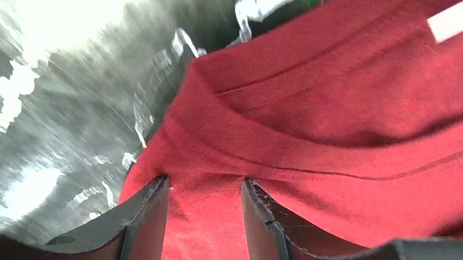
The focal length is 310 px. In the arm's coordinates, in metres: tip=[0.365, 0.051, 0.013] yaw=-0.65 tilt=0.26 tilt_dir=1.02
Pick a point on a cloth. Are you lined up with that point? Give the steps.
Cloth: pixel (336, 108)
Spot straight below the gripper: (204, 178)
Error right in the picture ~ 0.054 m
Error up in the picture ~ 0.042 m
Picture right, in the arm's axes = (cos(yaw), sin(yaw)) = (cos(-0.65), sin(-0.65)) = (0.796, -0.605)
Picture up, in the arm's axes = (-sin(yaw), cos(yaw)) = (0.605, 0.796)
Move = error right * picture right + error up * picture up = 0.054 * (0.796, -0.605) + 0.042 * (0.605, 0.796) = (0.068, 0.001) m
New position = tip + move = (0.365, 0.051) + (0.068, 0.001) = (0.433, 0.052) m
Length of the move = sqrt(0.068**2 + 0.001**2) = 0.068 m
Lined up (within 0.02 m)? 0.068 >= 0.02, so no
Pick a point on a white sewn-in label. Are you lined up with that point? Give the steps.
White sewn-in label: pixel (445, 25)
Spot straight below the gripper: (204, 178)
Error right in the picture ~ 0.082 m
Error up in the picture ~ 0.077 m
Picture right, in the arm's axes = (cos(yaw), sin(yaw)) = (cos(-0.65), sin(-0.65)) = (0.796, -0.605)
Picture up, in the arm's axes = (-sin(yaw), cos(yaw)) = (0.605, 0.796)
Move = error right * picture right + error up * picture up = 0.082 * (0.796, -0.605) + 0.077 * (0.605, 0.796) = (0.112, 0.012) m
New position = tip + move = (0.365, 0.051) + (0.112, 0.012) = (0.477, 0.063) m
Length of the move = sqrt(0.112**2 + 0.012**2) = 0.113 m
Lined up (within 0.02 m)? 0.113 >= 0.02, so no
